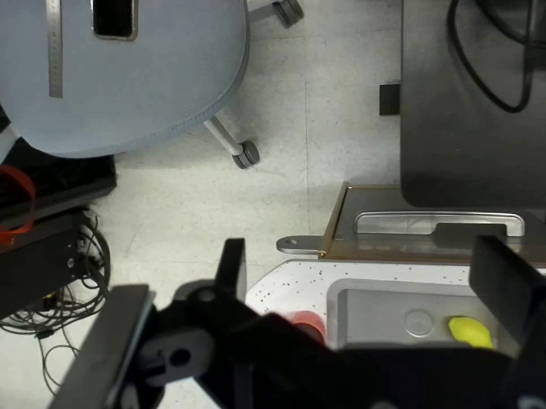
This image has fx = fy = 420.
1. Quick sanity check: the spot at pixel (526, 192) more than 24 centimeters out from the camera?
Yes
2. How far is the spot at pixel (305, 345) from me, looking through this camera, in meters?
The distance between the lens and the spot at pixel (305, 345) is 0.088 meters.
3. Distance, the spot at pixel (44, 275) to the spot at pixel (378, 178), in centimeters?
The spot at pixel (44, 275) and the spot at pixel (378, 178) are 90.0 centimeters apart.
